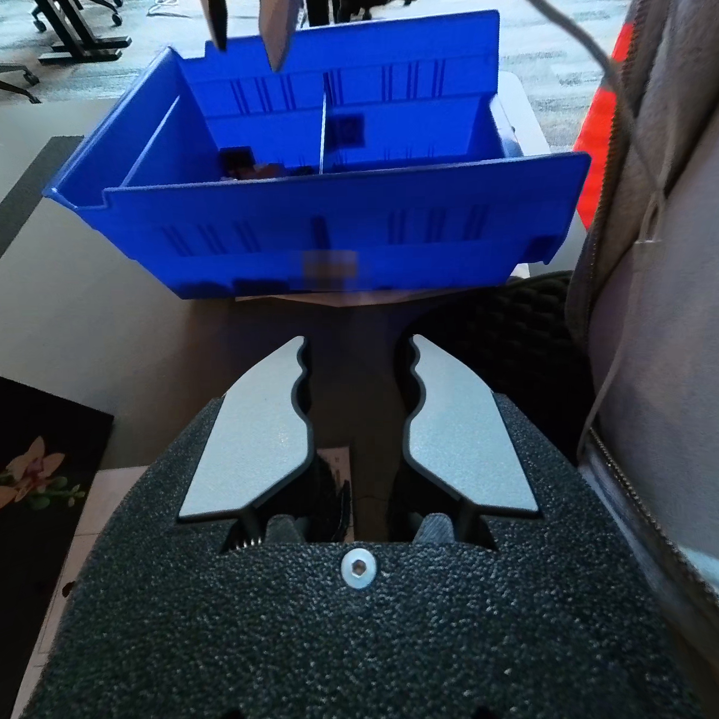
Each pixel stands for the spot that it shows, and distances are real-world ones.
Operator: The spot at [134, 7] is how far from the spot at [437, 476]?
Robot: Roughly 415.9 centimeters.
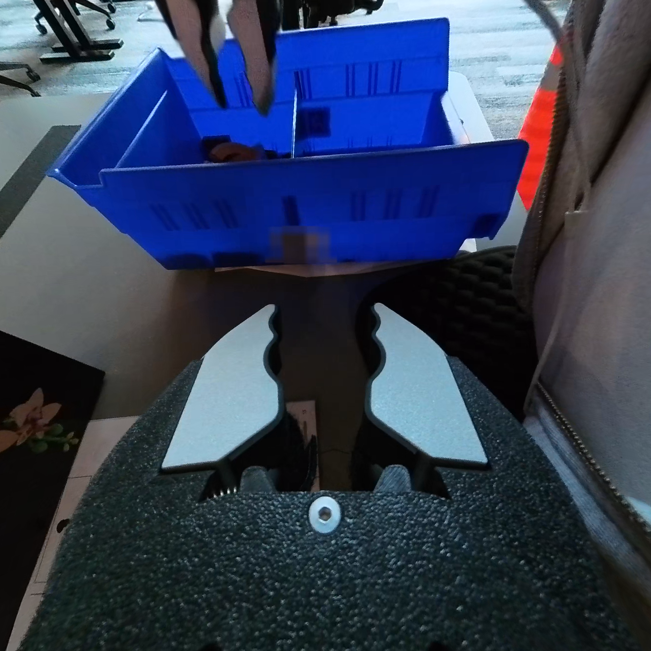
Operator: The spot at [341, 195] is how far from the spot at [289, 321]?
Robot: Roughly 10.8 centimeters.
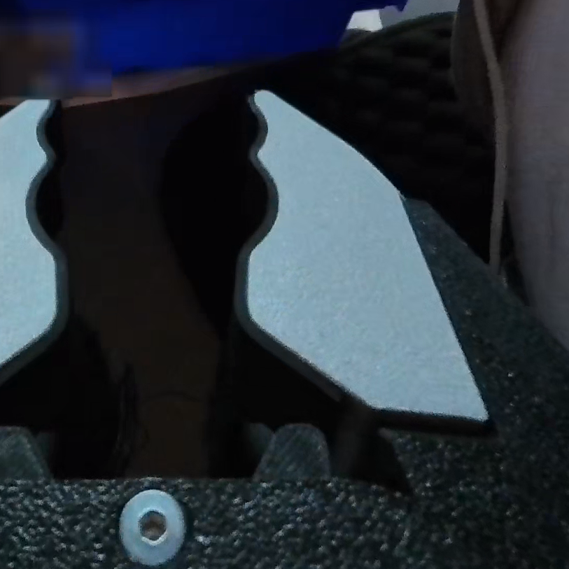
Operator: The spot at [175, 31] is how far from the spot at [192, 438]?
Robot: Roughly 15.0 centimeters.
